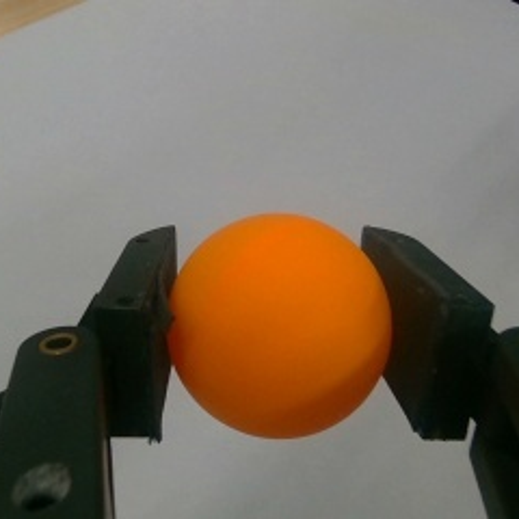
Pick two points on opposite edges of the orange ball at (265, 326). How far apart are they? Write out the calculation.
Actual size ~ 4.0 cm
Endpoints: (174, 326), (390, 326)
Apparent size = 390 - 174 = 216 px
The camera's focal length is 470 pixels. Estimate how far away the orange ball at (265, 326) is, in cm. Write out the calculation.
Distance = focal length * actual size / apparent size = 470 * 4.0 / 216 = 8.7 cm
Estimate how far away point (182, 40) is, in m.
0.351
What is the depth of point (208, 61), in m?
0.340
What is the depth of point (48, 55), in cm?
32.8
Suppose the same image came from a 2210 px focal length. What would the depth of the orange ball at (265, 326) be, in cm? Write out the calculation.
Distance = focal length * actual size / apparent size = 2210 * 4.0 / 216 = 40.9 cm
